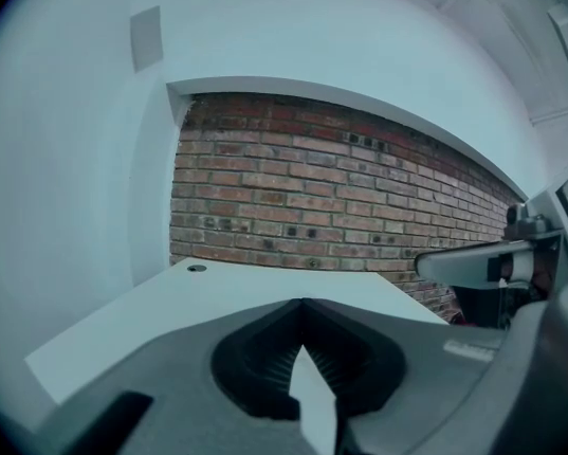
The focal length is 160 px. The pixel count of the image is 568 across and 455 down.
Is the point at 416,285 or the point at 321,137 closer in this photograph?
the point at 321,137

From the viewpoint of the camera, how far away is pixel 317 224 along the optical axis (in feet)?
1.966

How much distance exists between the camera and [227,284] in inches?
17.34

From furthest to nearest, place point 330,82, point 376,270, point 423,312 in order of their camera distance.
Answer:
1. point 376,270
2. point 330,82
3. point 423,312

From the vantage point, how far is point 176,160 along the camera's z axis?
21.97 inches

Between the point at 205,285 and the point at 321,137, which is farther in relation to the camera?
the point at 321,137

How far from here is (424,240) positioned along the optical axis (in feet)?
2.038

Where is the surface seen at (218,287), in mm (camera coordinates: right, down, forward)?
(-183, 166, 417)

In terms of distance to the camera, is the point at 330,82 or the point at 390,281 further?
the point at 390,281

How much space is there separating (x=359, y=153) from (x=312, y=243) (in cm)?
41.6

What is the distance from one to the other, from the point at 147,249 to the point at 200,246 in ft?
0.643

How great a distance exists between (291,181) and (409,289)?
30.78 inches

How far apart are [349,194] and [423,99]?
53.1 centimetres

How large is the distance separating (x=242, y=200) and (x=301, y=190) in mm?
224

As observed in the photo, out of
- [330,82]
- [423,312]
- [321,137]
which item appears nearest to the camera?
[423,312]

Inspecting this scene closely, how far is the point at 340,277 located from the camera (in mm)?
560

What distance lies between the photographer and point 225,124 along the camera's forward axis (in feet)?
1.810

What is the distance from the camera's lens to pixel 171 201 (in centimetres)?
57.2

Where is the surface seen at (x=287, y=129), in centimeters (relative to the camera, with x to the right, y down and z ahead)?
(0.8, -38.0, 56.1)

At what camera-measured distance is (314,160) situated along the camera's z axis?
57.7 cm

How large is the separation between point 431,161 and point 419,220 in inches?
12.66

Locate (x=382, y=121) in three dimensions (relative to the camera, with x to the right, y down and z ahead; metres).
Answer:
(0.435, -0.480, 0.560)

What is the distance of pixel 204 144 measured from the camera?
1.828 feet
